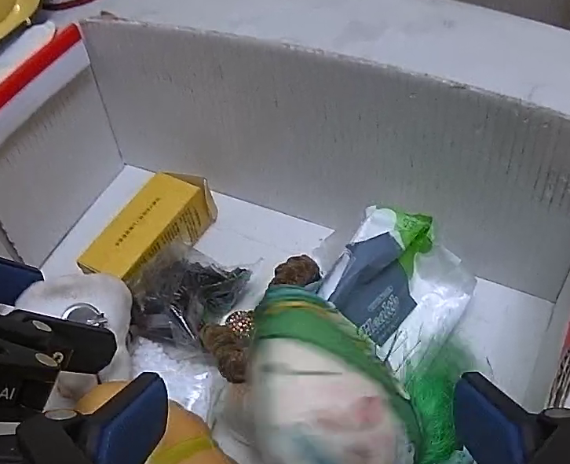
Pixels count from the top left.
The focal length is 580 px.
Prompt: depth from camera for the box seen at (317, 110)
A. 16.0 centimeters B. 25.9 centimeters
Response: B.

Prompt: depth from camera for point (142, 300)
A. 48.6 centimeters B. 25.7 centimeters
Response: B.

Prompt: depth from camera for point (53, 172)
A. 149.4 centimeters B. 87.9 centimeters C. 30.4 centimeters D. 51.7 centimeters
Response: C.

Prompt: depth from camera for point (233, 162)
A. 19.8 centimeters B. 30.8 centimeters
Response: B.

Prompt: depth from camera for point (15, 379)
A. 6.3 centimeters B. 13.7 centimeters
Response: B.

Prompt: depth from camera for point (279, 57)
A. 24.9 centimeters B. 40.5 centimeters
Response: A.

